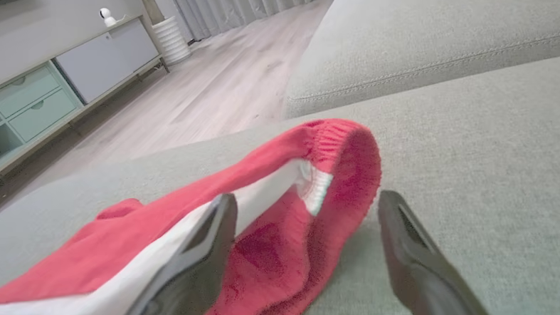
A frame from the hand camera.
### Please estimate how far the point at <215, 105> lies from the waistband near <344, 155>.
about 170.7 cm

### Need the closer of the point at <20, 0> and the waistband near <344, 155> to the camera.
the waistband near <344, 155>

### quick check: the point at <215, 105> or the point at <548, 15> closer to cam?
the point at <548, 15>

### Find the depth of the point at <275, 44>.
about 244.5 cm

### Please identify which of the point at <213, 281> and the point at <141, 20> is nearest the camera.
the point at <213, 281>

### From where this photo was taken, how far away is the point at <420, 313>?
about 7.1 cm

